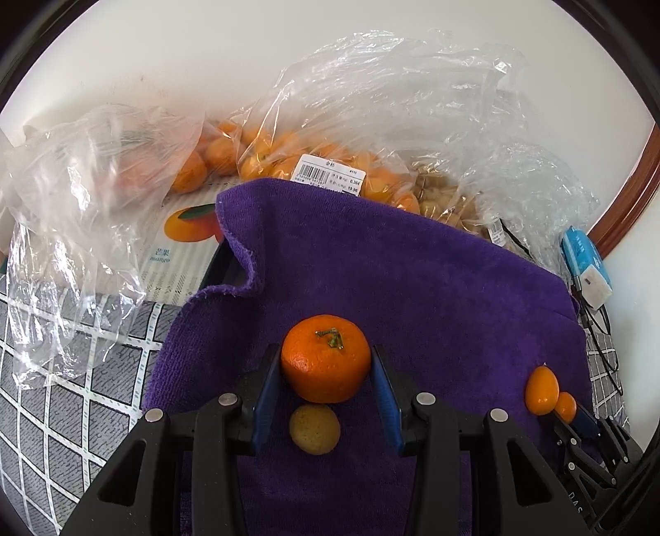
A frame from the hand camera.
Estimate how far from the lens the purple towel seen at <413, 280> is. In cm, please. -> 17.8 centimetres
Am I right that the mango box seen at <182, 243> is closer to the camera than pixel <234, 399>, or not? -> nope
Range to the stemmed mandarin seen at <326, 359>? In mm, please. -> 101 millimetres
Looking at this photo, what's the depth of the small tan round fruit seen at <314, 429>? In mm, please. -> 96 millimetres
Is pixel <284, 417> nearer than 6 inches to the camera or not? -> yep
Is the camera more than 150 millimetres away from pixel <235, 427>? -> nope
